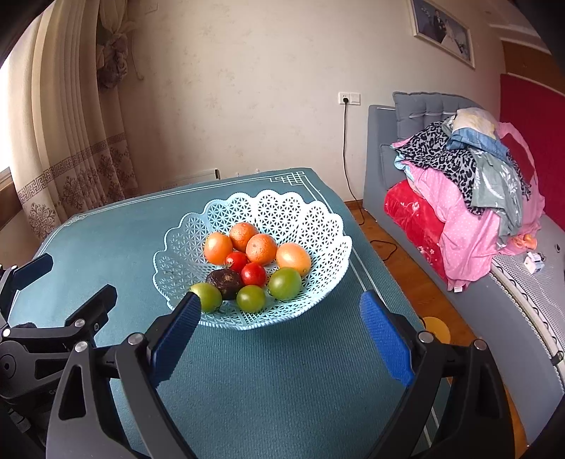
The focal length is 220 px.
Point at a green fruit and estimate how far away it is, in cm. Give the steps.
Pixel: (285, 284)
Edge pixels: (279, 300), (291, 267)
Size in pixels = √((291 - 279)² + (300 - 267)²) = 35 px
Physical size ≈ 3.5 cm
Distance from the camera = focal length · physical size / size in pixels = 220 · 3.5 / 35 = 22.0 cm
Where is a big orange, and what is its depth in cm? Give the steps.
Pixel: (261, 246)
Edge pixels: (247, 245), (276, 252)
Size in pixels = √((276 - 247)² + (252 - 245)²) = 30 px
Physical size ≈ 3.5 cm
Distance from the camera = focal length · physical size / size in pixels = 220 · 3.5 / 30 = 25.7 cm
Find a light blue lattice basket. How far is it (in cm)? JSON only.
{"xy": [285, 217], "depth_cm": 30.7}
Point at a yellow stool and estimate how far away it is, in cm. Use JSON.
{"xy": [434, 326], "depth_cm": 70.9}
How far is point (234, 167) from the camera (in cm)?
140.3
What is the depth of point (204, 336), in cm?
19.6
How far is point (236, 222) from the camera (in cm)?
31.2
